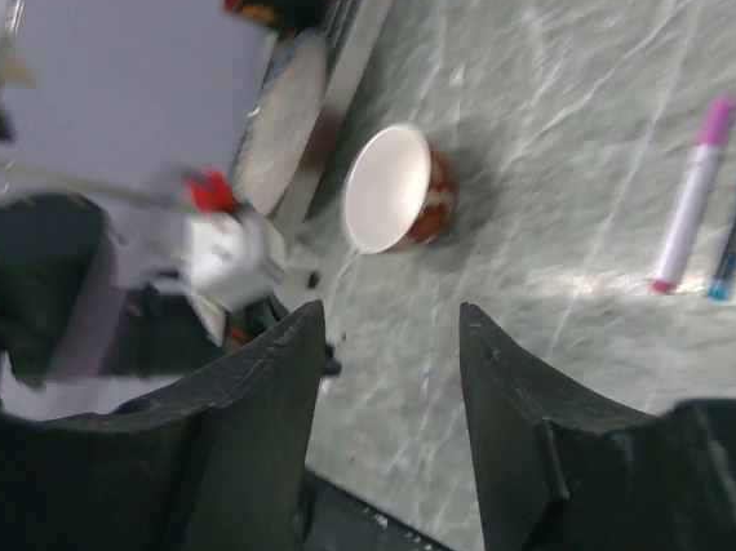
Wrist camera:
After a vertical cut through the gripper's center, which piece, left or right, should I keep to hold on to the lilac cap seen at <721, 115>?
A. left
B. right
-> B.
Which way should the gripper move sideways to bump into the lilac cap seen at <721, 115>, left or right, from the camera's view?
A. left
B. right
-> B.
